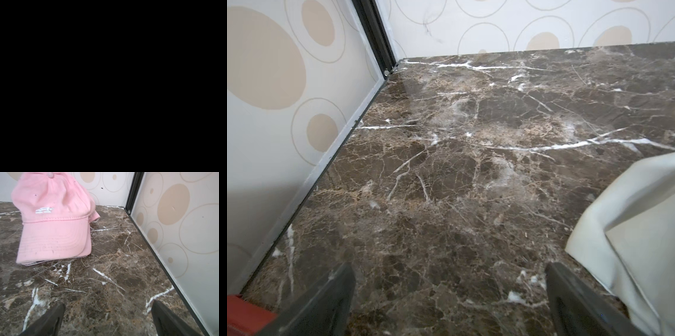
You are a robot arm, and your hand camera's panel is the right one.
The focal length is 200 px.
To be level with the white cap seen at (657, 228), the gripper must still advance 0.030 metres.
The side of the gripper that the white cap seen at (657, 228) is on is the right.
